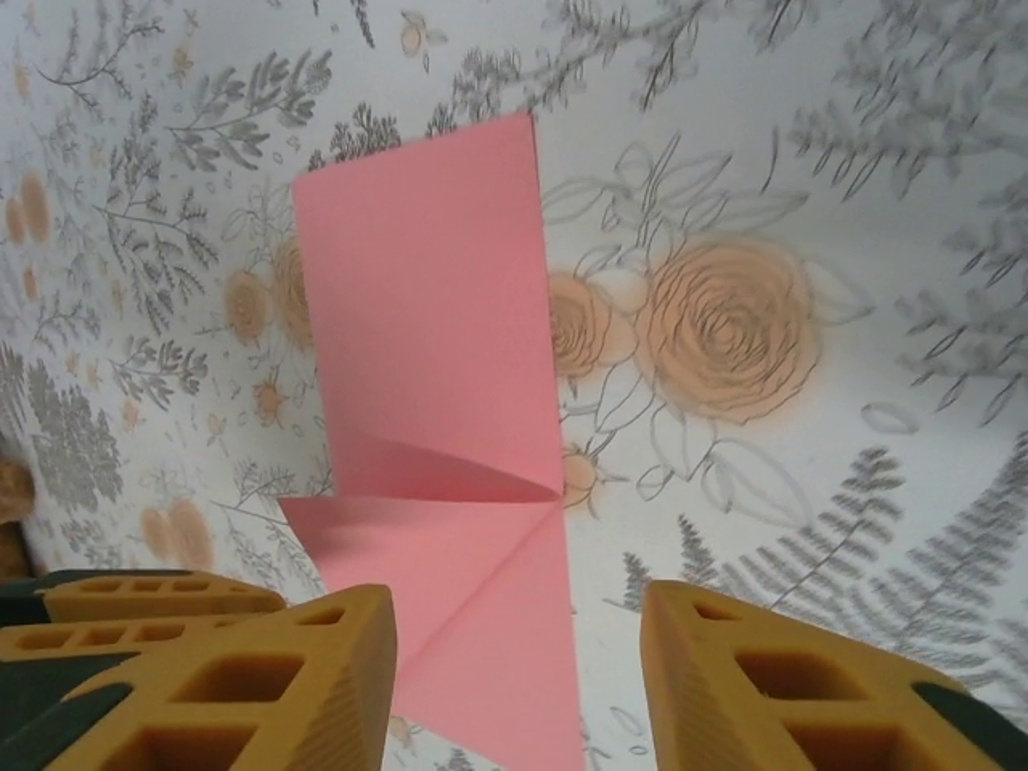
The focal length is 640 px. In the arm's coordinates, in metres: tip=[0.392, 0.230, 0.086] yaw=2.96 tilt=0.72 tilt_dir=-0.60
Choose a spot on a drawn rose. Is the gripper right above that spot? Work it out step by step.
Drawn rose: pixel (730, 349)
Going straight down, the gripper lands at: (702, 490)
Error right in the image ≈ 0.005 m
Error up in the image ≈ 0.033 m
Image right, in the arm's axes = (cos(yaw), sin(yaw)) = (cos(2.96), sin(2.96)) = (-0.984, 0.181)
Image up, in the arm's axes = (-sin(yaw), cos(yaw)) = (-0.181, -0.984)
Move = error right · image right + error up · image up = 0.005 · (-0.984, 0.181) + 0.033 · (-0.181, -0.984) = (-0.011, -0.032) m
Target = tip + move = (0.392, 0.230) + (-0.011, -0.032) = (0.381, 0.198) m
Length of the move = √((-0.011)² + (-0.032)²) = 0.034 m
Lined up (within 0.02 m)? 0.034 ≥ 0.02, so no
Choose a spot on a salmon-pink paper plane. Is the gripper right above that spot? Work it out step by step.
Salmon-pink paper plane: pixel (423, 249)
Going straight down, the gripper lands at: (702, 490)
Error right in the image ≈ -0.085 m
Error up in the image ≈ 0.055 m
Image right, in the arm's axes = (cos(yaw), sin(yaw)) = (cos(2.96), sin(2.96)) = (-0.984, 0.181)
Image up, in the arm's axes = (-sin(yaw), cos(yaw)) = (-0.181, -0.984)
Move = error right · image right + error up · image up = -0.085 · (-0.984, 0.181) + 0.055 · (-0.181, -0.984) = (0.074, -0.070) m
Target = tip + move = (0.392, 0.230) + (0.074, -0.070) = (0.466, 0.160) m
Length of the move = √(0.074² + (-0.070)²) = 0.102 m
Lined up (within 0.02 m)? 0.102 ≥ 0.02, so no
